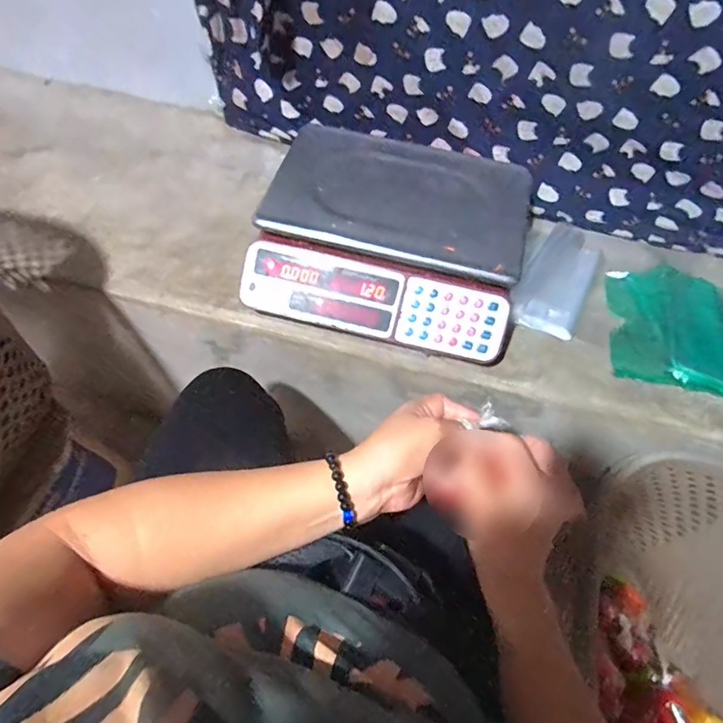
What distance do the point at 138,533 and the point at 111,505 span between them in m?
0.025

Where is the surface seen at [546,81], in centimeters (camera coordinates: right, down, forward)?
(26.8, -40.6, 67.8)

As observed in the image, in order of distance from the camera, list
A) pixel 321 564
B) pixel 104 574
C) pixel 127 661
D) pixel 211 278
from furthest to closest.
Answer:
pixel 211 278 → pixel 321 564 → pixel 104 574 → pixel 127 661

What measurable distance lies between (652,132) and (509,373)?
1.430 feet

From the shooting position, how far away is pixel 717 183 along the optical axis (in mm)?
732

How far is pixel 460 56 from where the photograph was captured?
66.9cm

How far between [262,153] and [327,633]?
79.4 centimetres

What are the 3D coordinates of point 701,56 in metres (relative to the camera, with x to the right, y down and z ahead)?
(0.435, -0.391, 0.598)

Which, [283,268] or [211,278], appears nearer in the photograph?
[283,268]

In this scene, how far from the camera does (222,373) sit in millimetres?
592

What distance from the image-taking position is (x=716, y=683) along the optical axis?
2.291 ft

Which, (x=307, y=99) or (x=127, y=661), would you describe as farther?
(x=307, y=99)

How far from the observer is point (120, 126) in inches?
33.62

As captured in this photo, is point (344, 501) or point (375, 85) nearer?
point (344, 501)

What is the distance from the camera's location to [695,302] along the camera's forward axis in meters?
0.660

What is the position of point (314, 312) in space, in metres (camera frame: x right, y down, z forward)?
(-0.062, -0.064, 0.613)

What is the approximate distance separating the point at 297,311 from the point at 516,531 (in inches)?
15.47

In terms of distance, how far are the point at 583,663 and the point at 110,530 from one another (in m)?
0.859

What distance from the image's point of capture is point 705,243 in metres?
0.764

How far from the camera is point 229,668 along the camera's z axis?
0.689ft

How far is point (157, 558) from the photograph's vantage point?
0.962ft

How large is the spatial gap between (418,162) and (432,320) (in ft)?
0.920

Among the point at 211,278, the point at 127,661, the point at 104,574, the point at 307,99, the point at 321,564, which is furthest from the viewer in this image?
the point at 307,99
